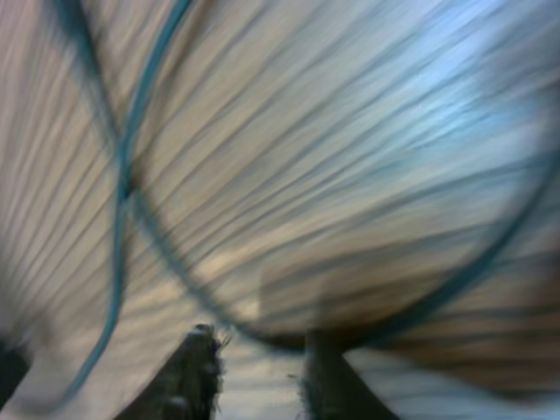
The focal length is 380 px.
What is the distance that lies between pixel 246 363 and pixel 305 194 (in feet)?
0.213

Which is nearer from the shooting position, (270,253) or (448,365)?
(448,365)

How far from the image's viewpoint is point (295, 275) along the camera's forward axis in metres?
0.104

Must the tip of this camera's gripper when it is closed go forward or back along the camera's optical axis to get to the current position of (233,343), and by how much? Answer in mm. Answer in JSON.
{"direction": "forward", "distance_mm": 31}

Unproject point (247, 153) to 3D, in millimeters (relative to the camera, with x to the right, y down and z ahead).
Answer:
(-9, -15, 102)

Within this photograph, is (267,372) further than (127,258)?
No

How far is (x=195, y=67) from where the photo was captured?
104 mm

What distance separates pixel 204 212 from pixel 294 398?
6.4cm

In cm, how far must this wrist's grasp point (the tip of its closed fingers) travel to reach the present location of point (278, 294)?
1.8

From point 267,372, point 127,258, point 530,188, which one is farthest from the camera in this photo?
point 127,258

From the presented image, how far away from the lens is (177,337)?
0.472 ft

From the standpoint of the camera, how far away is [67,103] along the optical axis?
0.144m

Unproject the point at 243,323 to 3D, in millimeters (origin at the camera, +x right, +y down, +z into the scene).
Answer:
(-12, 36, 121)

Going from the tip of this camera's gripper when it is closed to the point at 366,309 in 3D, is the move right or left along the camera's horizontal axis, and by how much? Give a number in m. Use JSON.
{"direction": "right", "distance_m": 0.025}

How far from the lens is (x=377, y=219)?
0.086 metres

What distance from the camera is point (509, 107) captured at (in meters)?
0.067

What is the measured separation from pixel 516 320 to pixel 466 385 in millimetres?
20

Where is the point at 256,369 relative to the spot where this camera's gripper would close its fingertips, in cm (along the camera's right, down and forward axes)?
(-0.4, 1.7, 2.8)

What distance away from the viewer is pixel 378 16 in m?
0.075

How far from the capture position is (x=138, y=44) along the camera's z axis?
0.114 meters

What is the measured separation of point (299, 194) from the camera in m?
0.096

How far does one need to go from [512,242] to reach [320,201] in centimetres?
4.1

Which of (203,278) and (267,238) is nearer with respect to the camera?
(267,238)

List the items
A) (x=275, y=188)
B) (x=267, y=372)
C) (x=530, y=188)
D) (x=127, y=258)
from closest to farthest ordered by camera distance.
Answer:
(x=530, y=188), (x=275, y=188), (x=267, y=372), (x=127, y=258)

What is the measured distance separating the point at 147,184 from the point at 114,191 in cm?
2.1

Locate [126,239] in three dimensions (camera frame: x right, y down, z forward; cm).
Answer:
(-6.0, 1.2, 14.6)
